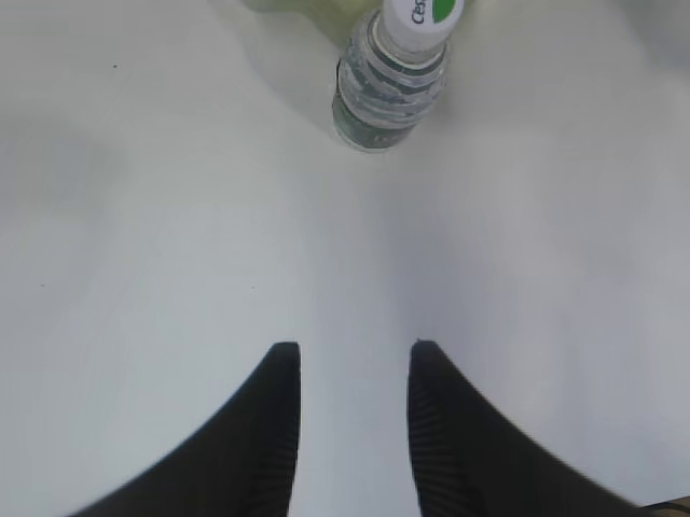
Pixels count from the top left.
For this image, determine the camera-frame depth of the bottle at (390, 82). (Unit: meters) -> Approximately 0.265 m.
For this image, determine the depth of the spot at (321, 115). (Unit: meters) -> Approximately 0.393 m.
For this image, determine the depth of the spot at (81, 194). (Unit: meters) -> Approximately 0.379 m.
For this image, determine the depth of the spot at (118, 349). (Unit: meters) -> Approximately 0.376 m.
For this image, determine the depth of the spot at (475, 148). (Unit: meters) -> Approximately 0.401 m.
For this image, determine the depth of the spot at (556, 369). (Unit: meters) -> Approximately 0.399 m.
